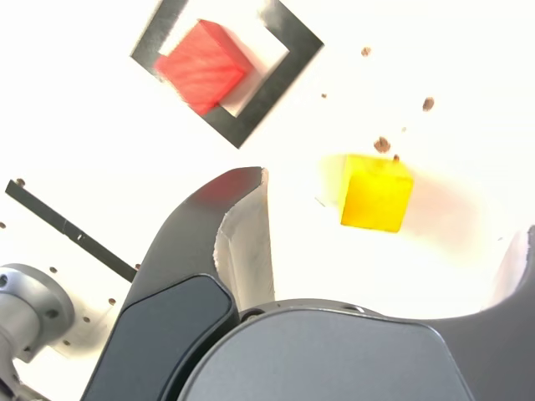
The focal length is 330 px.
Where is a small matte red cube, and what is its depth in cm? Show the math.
Location: (206, 64)
Opposite edges: (182, 41), (229, 91)
Size in the image = √((229 − 182)² + (91 − 41)²) = 69 px
Physical size ≈ 4.0 cm
Depth = focal length × physical size / size in the image = 330 × 4.0 / 69 = 19.1 cm
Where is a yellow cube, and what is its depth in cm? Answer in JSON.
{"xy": [378, 184], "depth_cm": 21.0}
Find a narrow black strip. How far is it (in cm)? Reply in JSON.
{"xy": [17, 192], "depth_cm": 31.2}
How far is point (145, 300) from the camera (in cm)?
7.0
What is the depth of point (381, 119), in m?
0.231
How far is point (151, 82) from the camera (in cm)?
24.7
